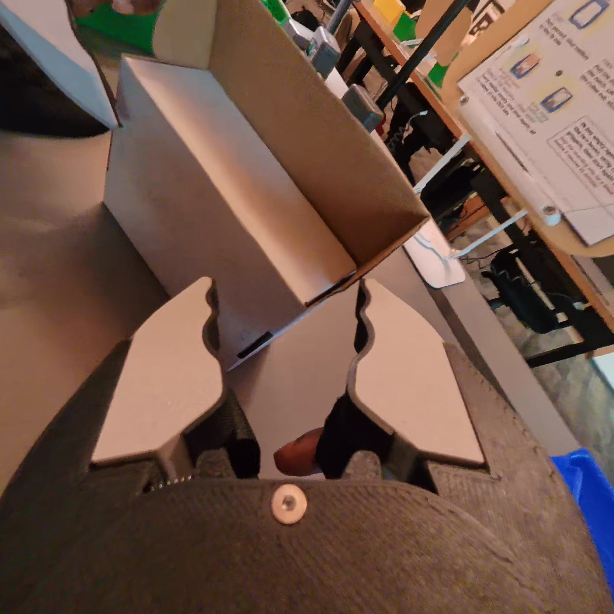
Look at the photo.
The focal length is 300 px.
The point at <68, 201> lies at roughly 19.2 centimeters from the camera.
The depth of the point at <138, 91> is 13.7 centimeters.
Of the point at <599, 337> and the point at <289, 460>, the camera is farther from the point at <599, 337>.
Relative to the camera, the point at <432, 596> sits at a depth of 4.3 centimeters.
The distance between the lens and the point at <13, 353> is 14.2 centimeters.
